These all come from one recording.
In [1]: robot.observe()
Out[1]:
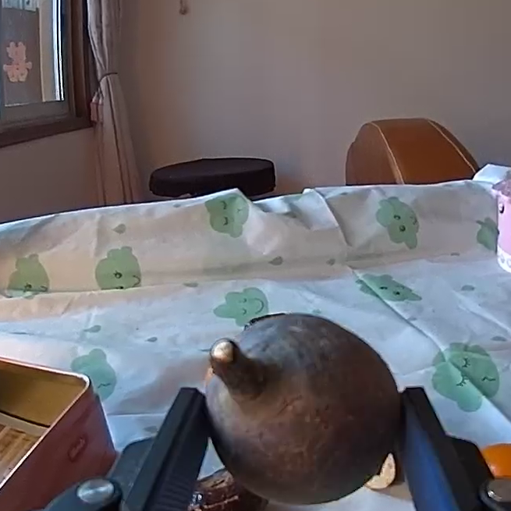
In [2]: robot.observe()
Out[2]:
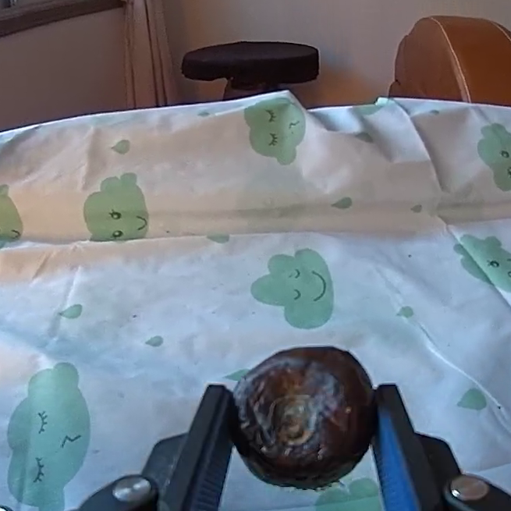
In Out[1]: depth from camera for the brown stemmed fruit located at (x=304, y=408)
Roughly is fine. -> Roughly 10 cm.
